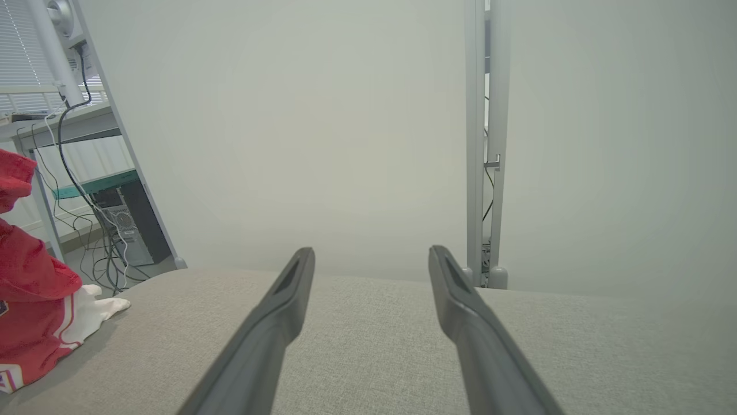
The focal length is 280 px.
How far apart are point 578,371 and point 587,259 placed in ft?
1.444

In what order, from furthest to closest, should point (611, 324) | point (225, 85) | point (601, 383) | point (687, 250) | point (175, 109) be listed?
1. point (175, 109)
2. point (225, 85)
3. point (687, 250)
4. point (611, 324)
5. point (601, 383)

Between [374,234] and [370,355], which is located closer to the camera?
[370,355]

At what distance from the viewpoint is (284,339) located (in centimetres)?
7.8

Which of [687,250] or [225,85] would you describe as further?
[225,85]

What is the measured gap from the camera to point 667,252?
53.2cm

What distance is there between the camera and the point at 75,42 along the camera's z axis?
0.928m

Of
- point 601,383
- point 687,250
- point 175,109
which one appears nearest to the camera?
point 601,383

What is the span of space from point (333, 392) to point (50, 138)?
1.520 meters

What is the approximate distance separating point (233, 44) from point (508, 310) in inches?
30.36

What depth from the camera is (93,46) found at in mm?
740

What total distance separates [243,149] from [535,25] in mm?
687

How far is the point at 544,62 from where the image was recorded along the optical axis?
1.602 ft

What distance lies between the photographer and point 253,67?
65.0 cm

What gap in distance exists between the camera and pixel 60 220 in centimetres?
199.9

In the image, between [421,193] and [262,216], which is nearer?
[421,193]

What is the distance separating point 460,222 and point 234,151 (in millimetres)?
608

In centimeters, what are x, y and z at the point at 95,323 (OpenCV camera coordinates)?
(-41.8, 14.0, 42.0)

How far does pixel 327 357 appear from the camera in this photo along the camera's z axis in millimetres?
303

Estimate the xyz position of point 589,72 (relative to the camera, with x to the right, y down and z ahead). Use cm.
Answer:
(37.8, -27.1, 47.1)

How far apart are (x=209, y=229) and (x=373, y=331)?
2.511 ft

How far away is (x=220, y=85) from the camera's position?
68.9cm

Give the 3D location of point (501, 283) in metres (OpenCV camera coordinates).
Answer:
(0.314, 0.125, 0.672)
